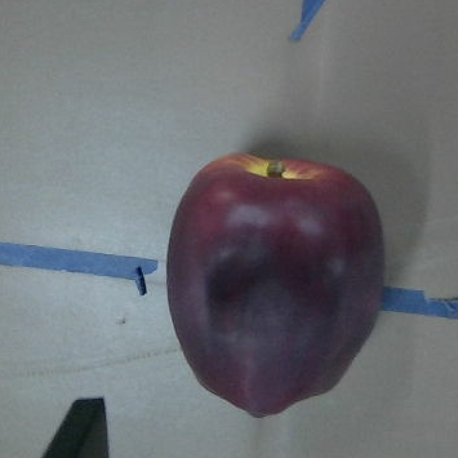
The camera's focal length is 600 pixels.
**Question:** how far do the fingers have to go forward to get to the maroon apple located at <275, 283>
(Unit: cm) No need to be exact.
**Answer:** 3cm.

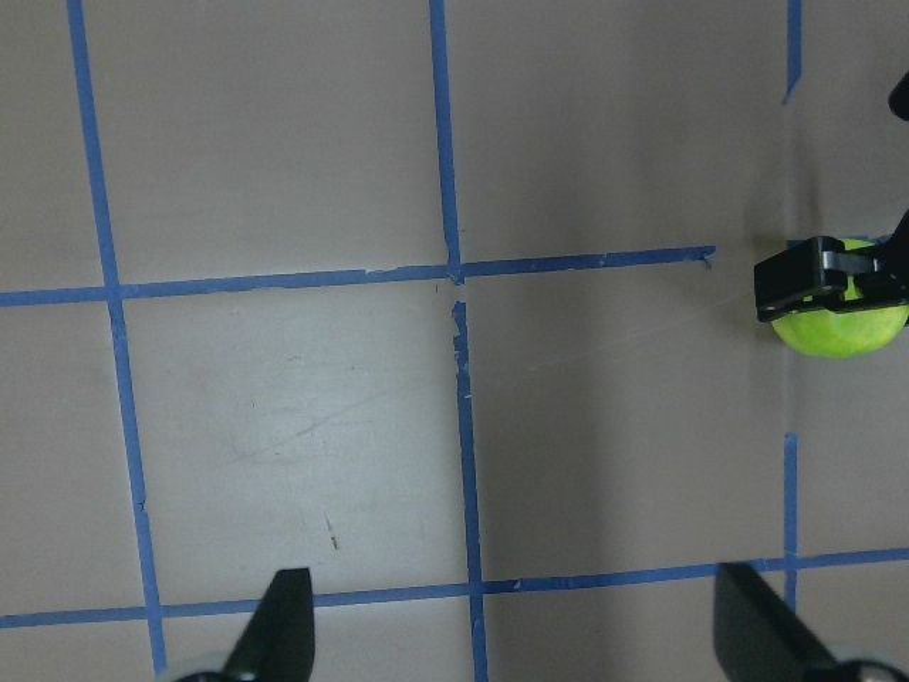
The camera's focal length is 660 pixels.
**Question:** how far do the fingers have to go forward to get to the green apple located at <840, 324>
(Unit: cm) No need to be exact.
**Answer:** 26cm.

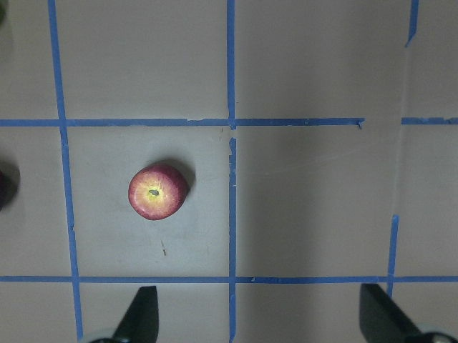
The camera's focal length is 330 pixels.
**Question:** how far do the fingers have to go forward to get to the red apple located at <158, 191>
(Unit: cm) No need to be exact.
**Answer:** 26cm.

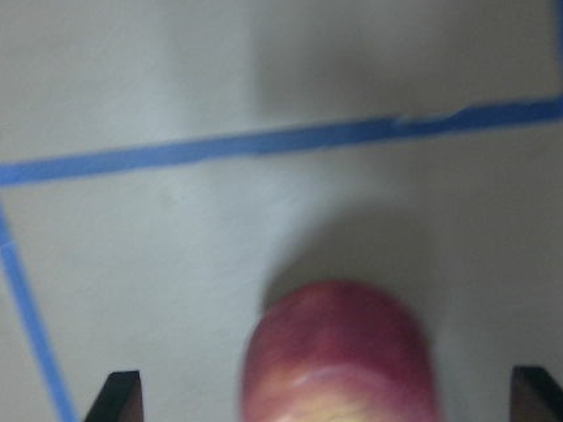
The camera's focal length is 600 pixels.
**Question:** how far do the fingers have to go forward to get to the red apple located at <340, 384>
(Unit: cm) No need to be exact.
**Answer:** 3cm.

